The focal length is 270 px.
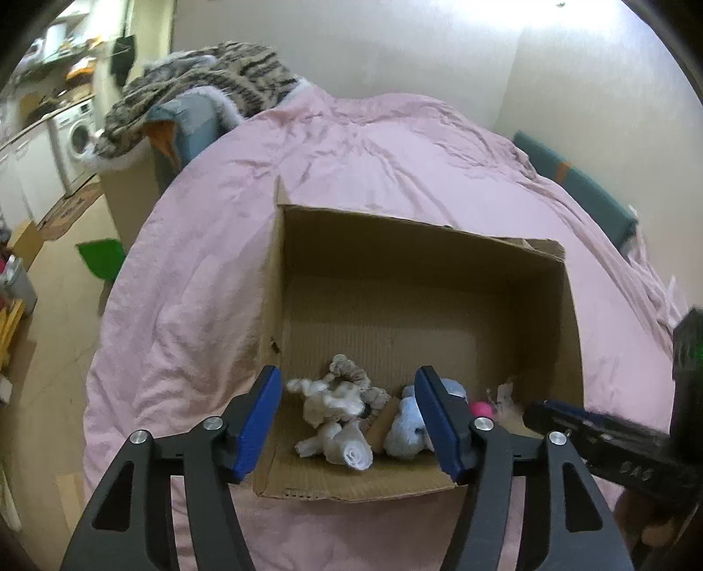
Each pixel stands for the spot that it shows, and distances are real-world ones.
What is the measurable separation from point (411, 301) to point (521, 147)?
149.5 cm

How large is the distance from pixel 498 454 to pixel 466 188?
0.79 m

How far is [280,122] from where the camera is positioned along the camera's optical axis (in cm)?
68.5

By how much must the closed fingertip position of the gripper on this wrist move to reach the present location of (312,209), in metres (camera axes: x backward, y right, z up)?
(-0.043, -0.024, 0.094)

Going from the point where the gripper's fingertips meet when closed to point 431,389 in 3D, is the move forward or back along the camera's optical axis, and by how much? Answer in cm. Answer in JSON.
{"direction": "back", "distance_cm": 3.3}

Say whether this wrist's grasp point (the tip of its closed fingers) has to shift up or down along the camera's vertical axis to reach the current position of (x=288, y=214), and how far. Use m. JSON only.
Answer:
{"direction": "up", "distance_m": 0.093}

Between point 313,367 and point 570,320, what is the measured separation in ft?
0.85

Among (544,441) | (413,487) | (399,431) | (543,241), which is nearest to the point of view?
(544,441)

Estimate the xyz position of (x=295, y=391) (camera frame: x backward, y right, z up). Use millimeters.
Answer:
(-224, -46, -81)

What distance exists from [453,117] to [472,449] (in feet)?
5.00

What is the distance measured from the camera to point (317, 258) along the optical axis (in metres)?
0.23

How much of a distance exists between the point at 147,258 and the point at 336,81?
147.7cm

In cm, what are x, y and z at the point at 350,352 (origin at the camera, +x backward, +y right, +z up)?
(-24.9, 0.2, -5.0)

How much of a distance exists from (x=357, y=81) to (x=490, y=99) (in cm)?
89.3

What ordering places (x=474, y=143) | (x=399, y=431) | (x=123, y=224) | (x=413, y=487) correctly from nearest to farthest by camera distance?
1. (x=413, y=487)
2. (x=399, y=431)
3. (x=123, y=224)
4. (x=474, y=143)

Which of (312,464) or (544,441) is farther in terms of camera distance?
(312,464)

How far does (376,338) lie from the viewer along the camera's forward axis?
0.26 m

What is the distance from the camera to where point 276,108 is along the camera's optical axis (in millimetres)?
632

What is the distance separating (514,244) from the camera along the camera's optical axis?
0.659 feet

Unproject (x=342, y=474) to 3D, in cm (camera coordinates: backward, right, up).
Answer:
(-16.2, -0.5, -12.3)

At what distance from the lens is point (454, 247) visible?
0.21 m

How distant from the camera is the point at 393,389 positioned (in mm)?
243

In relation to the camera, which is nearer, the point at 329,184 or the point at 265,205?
the point at 265,205

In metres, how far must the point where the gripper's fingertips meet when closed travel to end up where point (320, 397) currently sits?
0.10

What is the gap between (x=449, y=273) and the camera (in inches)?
10.07

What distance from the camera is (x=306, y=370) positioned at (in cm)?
23.6

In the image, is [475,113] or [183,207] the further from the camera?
[475,113]
